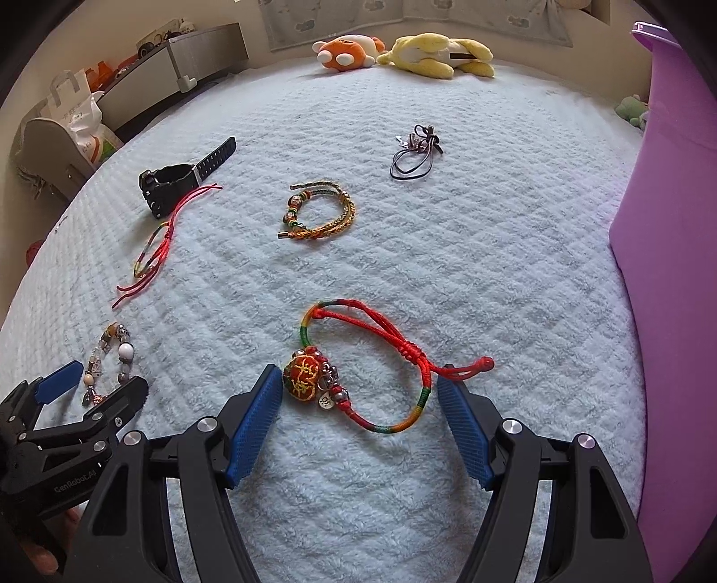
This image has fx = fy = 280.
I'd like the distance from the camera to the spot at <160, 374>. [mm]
124 mm.

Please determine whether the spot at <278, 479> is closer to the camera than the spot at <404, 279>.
Yes.

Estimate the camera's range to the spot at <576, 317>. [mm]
120 mm.

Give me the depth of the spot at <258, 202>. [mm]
193 mm.

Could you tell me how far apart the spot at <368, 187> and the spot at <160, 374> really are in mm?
186 mm.

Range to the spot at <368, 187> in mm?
188 mm.

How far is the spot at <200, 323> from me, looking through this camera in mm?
139 mm.

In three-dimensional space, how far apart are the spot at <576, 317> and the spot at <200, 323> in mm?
214 mm.

